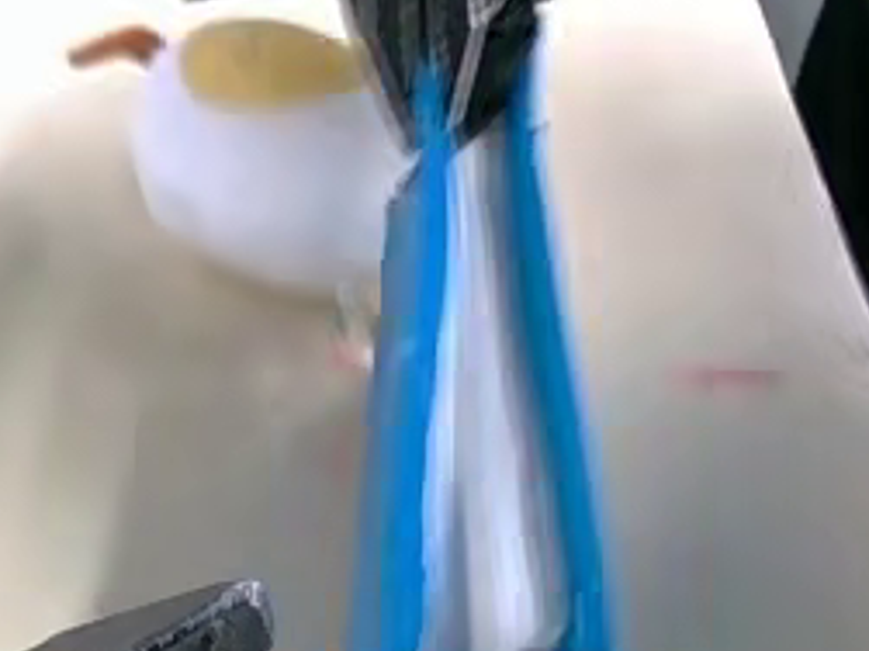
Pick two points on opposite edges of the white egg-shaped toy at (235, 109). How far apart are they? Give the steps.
Real size ≈ 5.7 cm
Edge pixels: (207, 254), (253, 19)
Size in pixels = √((253 - 207)² + (254 - 19)²) = 239 px
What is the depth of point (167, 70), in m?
0.302
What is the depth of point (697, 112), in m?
0.407
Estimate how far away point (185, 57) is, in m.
0.304
